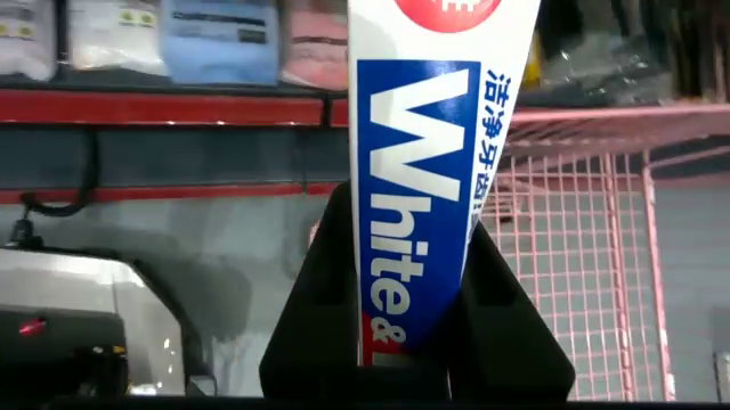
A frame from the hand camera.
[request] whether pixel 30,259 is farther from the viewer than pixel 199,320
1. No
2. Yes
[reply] 1.
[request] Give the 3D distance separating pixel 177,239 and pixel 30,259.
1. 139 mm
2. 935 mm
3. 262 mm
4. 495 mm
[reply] 3.
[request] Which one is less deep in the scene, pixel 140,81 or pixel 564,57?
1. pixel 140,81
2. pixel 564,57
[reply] 1.
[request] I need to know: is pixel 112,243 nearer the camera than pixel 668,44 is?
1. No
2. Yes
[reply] 1.
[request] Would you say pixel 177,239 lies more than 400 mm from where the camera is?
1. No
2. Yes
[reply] 2.
